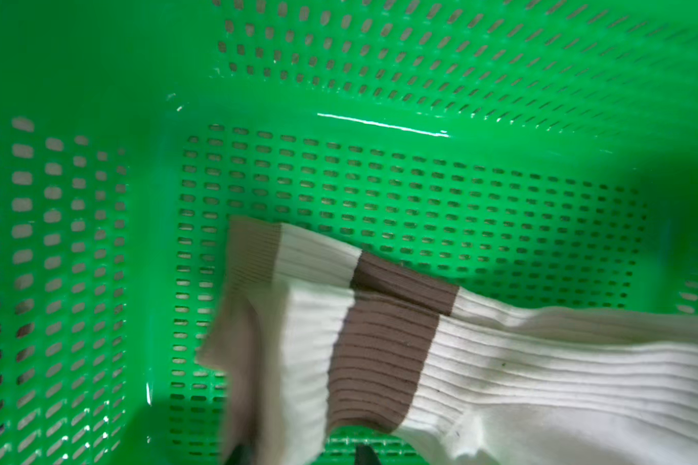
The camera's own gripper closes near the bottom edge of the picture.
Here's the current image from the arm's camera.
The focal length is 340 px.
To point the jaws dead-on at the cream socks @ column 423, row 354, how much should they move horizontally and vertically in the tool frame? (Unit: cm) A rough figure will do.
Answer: right 6 cm, down 3 cm
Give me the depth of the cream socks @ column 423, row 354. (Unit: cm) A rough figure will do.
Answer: 17 cm
